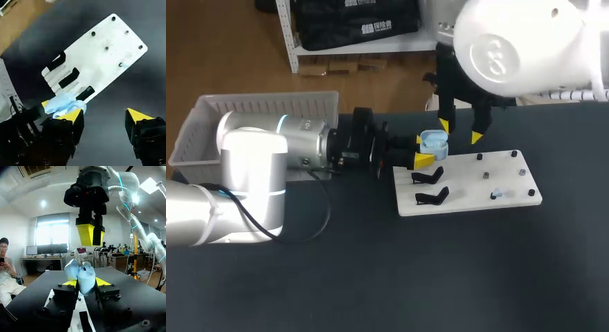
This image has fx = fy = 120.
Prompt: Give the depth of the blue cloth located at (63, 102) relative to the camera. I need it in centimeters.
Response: approx. 14.8 centimetres

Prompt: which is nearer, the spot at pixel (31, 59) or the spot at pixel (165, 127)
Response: the spot at pixel (165, 127)

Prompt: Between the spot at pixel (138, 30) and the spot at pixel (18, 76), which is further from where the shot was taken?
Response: the spot at pixel (18, 76)

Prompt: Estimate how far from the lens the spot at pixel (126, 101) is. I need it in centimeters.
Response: approx. 30.9 centimetres

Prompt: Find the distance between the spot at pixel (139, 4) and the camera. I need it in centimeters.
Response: approx. 29.3 centimetres

